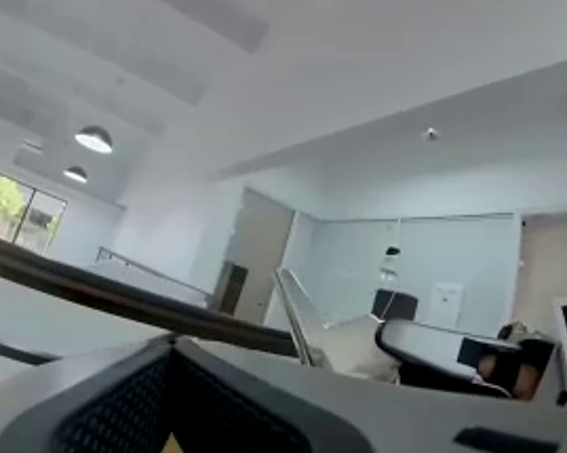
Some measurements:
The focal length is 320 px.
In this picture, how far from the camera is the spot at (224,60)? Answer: Somewhere near 3.71 m.
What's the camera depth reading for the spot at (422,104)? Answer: 1.60 m or so.
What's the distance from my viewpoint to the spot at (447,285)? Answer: It's roughly 3.27 m from the lens.
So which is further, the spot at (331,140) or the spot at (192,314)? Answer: The spot at (331,140) is further away.
